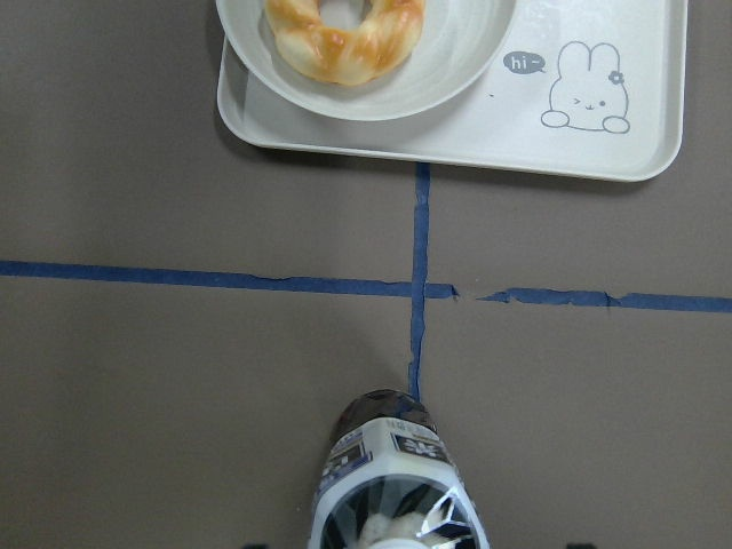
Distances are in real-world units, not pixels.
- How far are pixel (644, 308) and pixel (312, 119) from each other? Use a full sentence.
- The direct distance between pixel (644, 308) and pixel (312, 119) works out to 257 millimetres.
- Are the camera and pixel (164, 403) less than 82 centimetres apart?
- yes
